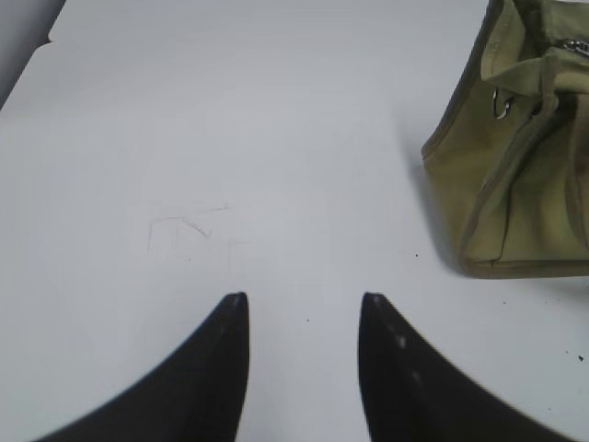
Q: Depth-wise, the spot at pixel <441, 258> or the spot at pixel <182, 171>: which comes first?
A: The spot at pixel <441, 258>.
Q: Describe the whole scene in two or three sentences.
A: A mostly empty, pale surface with a few faint scuff marks fills the view. An olive-green fabric item that looks like a bag, with a small metal hook, sits at the upper right and is partly cut off. Two dark gripper fingers reach in from the bottom edge.
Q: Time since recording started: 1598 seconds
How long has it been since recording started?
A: It has been 1598 seconds since recording started.
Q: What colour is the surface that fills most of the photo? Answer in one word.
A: White
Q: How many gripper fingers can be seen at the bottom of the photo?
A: Two gripper fingers can be seen.
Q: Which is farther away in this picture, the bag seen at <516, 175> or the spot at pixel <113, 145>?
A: The spot at pixel <113, 145>.
